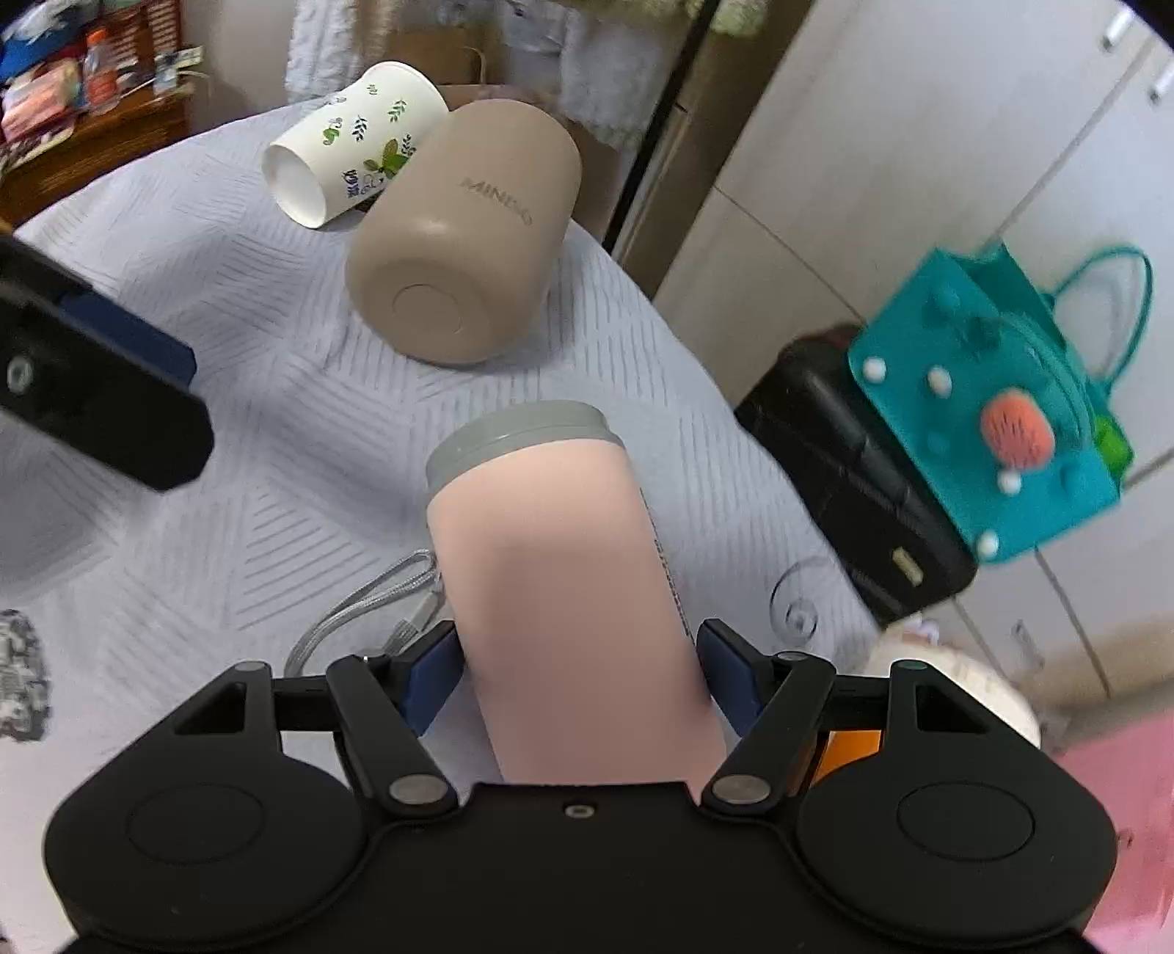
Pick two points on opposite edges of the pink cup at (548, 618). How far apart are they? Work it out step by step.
True size: about 5.2 cm
Edges: (463, 648), (670, 577)
Size in the image = sqrt((670 - 463)^2 + (648 - 577)^2) = 219 px
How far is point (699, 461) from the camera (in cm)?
23.2
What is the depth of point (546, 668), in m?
0.111
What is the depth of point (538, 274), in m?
0.173
